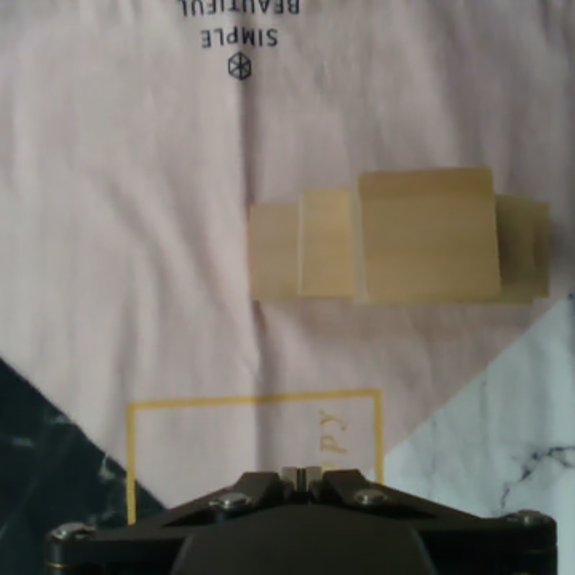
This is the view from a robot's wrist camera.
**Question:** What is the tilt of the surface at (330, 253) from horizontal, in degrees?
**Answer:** approximately 21°

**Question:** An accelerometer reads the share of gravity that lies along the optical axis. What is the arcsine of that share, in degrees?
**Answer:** approximately 90°

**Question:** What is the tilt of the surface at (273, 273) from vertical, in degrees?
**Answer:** approximately 85°

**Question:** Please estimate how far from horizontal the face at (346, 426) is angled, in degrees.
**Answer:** approximately 0°

